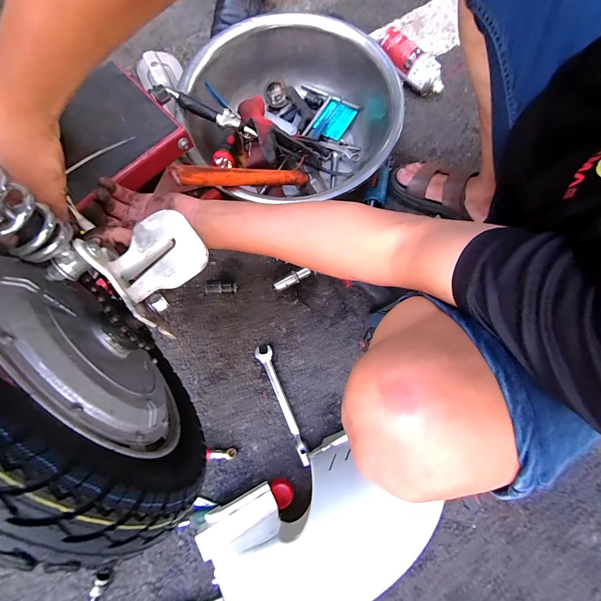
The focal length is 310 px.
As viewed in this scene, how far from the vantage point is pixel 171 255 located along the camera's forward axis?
0.320 m

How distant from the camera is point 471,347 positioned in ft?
0.650

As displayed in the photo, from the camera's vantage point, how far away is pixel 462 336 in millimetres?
207

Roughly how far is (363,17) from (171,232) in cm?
88.3

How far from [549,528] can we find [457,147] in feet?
2.535

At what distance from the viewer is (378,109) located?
2.180ft

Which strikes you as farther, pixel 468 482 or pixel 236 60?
pixel 236 60

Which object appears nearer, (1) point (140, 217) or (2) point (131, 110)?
(1) point (140, 217)

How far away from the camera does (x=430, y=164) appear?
642 mm

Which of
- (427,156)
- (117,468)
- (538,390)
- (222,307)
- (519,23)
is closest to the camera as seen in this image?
(538,390)

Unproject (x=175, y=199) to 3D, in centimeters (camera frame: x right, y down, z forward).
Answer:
(-15.0, -12.1, 36.6)

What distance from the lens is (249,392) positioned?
0.583 metres

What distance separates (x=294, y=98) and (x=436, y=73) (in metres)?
0.328

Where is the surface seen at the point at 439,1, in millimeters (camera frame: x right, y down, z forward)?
(363, -784, 800)

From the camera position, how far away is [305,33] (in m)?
0.645

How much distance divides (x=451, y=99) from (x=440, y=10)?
27.8cm

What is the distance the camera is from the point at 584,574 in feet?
1.665

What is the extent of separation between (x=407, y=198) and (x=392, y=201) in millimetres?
33

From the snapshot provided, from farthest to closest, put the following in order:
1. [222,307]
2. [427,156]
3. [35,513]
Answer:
1. [427,156]
2. [222,307]
3. [35,513]

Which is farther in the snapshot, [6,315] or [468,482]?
[6,315]

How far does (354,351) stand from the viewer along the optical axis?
0.604 m

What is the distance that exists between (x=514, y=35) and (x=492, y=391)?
431mm

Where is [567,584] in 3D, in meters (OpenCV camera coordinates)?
(0.441, 0.468, 0.503)
